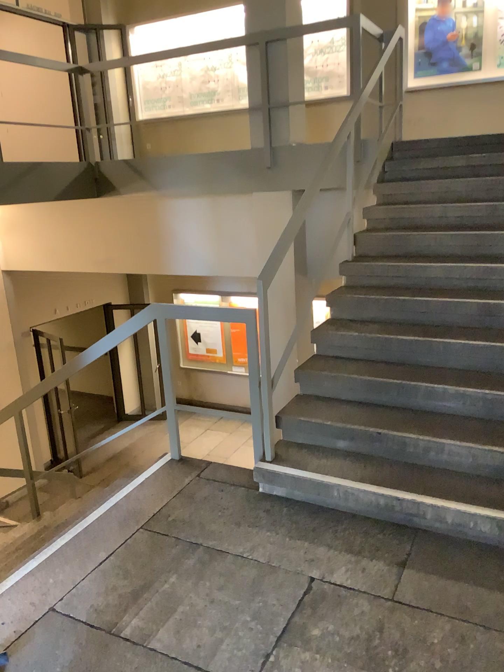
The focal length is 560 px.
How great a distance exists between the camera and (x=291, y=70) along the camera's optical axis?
14.9ft

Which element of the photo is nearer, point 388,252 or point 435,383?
point 435,383

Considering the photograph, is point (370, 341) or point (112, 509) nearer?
point (112, 509)

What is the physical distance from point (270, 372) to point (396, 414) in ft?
2.23

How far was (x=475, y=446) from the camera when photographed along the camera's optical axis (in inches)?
103

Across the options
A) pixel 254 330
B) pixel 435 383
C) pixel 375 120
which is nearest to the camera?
pixel 254 330

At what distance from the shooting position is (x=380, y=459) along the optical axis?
8.98 feet

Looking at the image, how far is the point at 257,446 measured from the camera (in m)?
2.89

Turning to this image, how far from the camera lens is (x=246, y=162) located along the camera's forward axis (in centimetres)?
493

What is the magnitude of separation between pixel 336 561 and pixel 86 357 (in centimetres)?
190

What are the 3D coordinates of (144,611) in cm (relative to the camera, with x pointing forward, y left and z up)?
(210, 40, -107)

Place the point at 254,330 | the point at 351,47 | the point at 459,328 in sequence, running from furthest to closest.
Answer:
the point at 351,47, the point at 459,328, the point at 254,330

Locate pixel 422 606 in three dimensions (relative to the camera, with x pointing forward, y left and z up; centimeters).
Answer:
(205, -63, -102)

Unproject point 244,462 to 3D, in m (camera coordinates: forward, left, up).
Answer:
(3.11, 0.04, -0.74)

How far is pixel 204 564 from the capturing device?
7.67 feet

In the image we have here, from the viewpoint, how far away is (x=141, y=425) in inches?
131

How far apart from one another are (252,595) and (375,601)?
0.47 m

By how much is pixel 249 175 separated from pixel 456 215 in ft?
5.82

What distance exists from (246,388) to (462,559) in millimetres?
1309

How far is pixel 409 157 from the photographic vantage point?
15.2 ft

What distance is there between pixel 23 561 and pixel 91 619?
0.71 meters

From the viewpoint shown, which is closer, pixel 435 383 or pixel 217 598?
pixel 217 598

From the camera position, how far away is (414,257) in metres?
3.76
